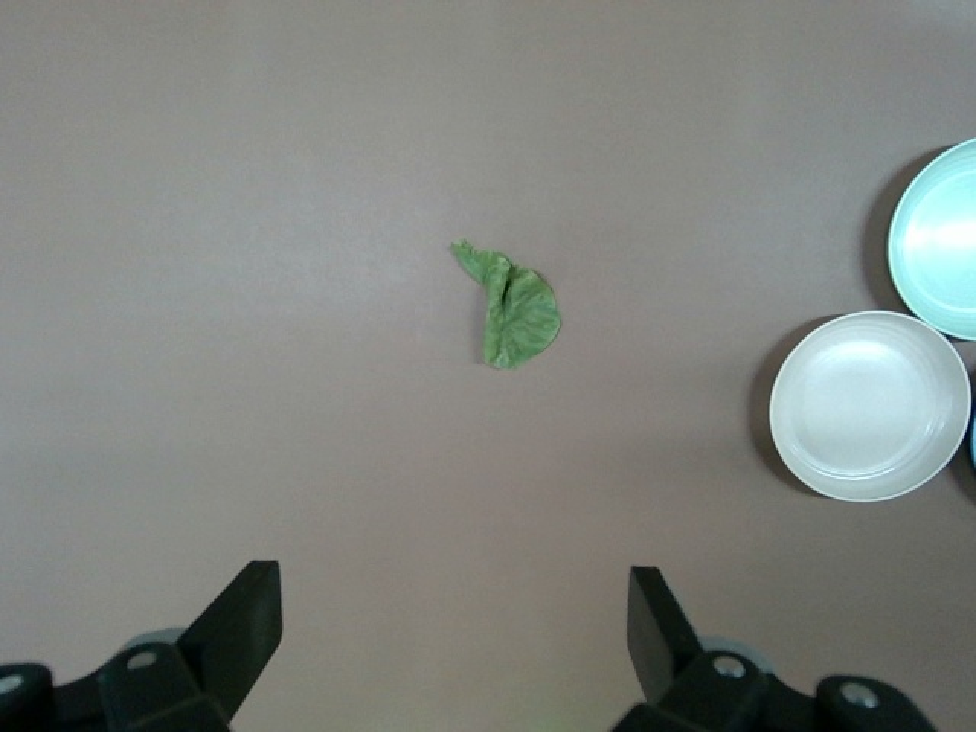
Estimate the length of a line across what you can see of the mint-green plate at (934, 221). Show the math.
True span ≈ 15.7 cm
Edge pixels: (931, 162), (931, 324)
Span in pixels = 324 - 162 = 162 px
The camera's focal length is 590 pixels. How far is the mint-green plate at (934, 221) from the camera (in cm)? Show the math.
Distance = focal length · true span / span in pixels = 590 · 15.7 / 162 = 57.2 cm
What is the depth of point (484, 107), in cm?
60.4
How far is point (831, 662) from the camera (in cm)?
65.5
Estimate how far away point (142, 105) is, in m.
0.624
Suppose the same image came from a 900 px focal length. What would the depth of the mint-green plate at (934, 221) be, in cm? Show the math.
Distance = focal length · true span / span in pixels = 900 · 15.7 / 162 = 87.2 cm
